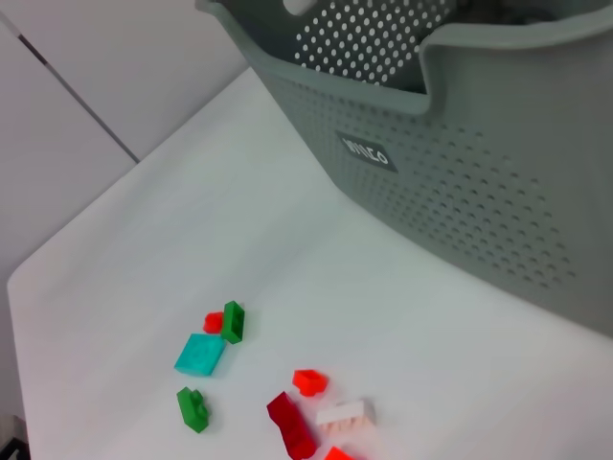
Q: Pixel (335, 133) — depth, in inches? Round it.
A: 14 inches.
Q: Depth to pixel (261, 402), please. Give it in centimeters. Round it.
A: 39 centimeters.
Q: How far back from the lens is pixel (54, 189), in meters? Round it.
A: 0.77 meters.
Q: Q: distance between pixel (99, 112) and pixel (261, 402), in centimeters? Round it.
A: 52 centimeters.
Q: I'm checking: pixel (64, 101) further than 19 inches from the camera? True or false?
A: True.
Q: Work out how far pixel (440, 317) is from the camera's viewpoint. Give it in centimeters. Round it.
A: 36 centimeters.
